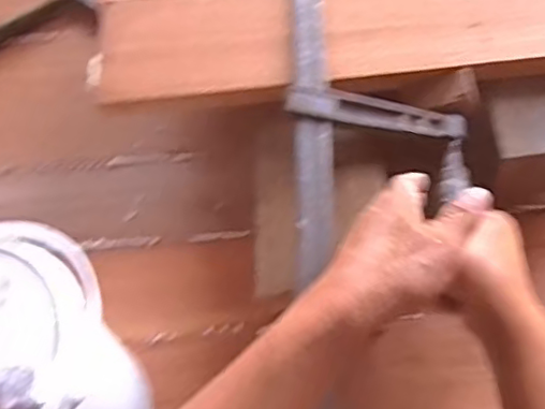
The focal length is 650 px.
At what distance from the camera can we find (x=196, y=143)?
73.5cm

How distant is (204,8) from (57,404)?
0.418 metres

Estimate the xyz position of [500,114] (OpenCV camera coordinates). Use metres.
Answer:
(0.216, -0.085, 0.591)

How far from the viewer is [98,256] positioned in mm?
682

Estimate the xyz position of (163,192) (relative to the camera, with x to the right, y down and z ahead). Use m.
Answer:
(-0.115, -0.015, 0.718)

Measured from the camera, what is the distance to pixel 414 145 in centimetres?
58.4

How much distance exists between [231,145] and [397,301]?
360 millimetres

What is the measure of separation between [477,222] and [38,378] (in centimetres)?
30.0

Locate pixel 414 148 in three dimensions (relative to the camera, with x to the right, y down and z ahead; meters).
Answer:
(0.131, -0.052, 0.583)

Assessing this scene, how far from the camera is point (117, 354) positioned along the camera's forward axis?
0.530m

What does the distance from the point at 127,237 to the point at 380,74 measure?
31.5 centimetres

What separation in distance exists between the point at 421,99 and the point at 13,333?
0.386 metres

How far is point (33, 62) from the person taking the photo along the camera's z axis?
2.825 feet

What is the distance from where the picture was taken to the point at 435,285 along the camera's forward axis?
0.410 metres

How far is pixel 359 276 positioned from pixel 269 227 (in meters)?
0.185

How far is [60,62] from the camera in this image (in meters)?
0.869

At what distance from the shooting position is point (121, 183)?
0.737m

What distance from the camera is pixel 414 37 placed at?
0.619 metres
